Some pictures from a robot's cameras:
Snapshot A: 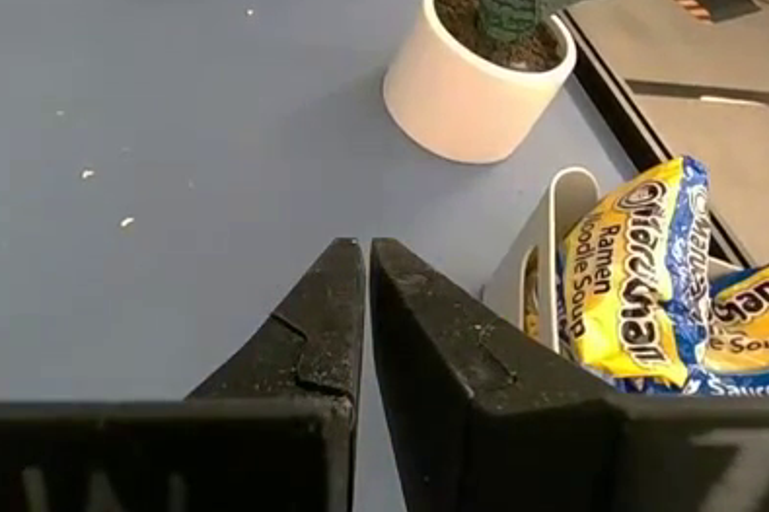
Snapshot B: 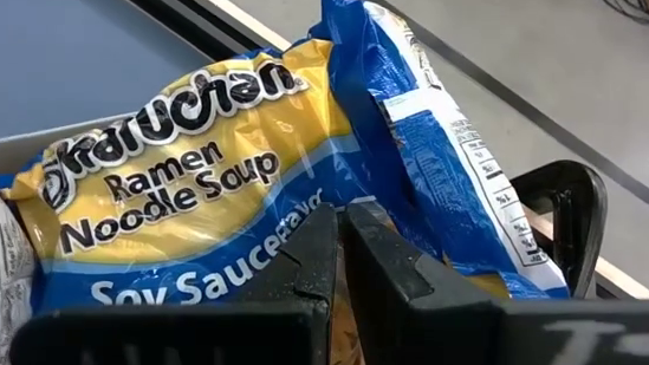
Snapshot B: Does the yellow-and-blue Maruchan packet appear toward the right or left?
left
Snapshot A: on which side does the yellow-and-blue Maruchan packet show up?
right
